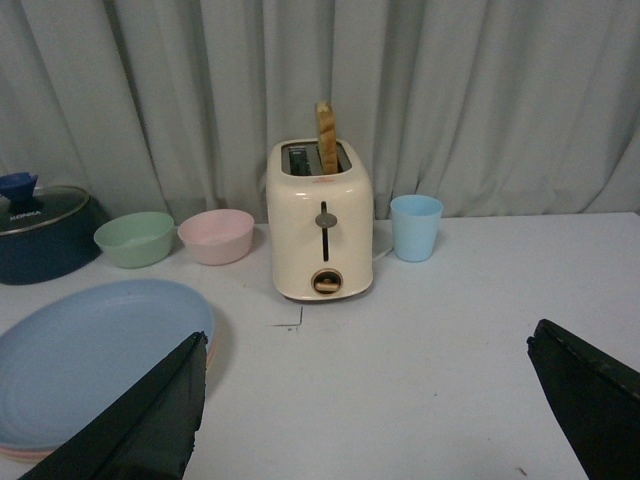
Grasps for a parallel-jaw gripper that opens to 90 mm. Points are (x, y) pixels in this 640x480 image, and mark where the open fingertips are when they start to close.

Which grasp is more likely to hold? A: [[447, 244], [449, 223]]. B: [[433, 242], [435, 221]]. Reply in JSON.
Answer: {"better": "B", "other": "slips"}

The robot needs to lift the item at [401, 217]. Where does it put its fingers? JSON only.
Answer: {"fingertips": [[384, 229], [446, 230]]}

